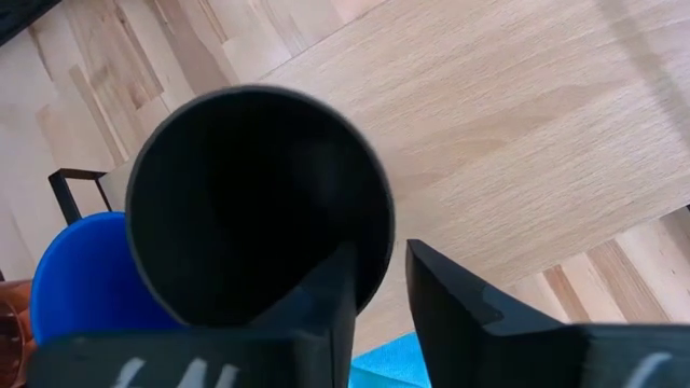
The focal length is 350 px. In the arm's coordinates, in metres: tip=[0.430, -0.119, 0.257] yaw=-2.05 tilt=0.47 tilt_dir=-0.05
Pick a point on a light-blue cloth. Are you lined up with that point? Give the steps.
Light-blue cloth: pixel (391, 368)
Where the gripper would land: (406, 235)
Error right in the picture ≈ -0.020 m
Error up in the picture ≈ -0.135 m
Picture right, in the arm's axes = (cos(yaw), sin(yaw)) = (cos(-2.05), sin(-2.05)) = (-0.461, -0.887)
Picture up, in the arm's axes = (-sin(yaw), cos(yaw)) = (0.887, -0.461)
Move = error right * picture right + error up * picture up = -0.020 * (-0.461, -0.887) + (-0.135) * (0.887, -0.461) = (-0.111, 0.080) m
New position = tip + move = (0.430, -0.119) + (-0.111, 0.080) = (0.319, -0.039) m
Distance to move = sqrt((-0.111)^2 + 0.080^2) = 0.137 m
Lined up (within 0.02 m)? 0.137 >= 0.02, so no
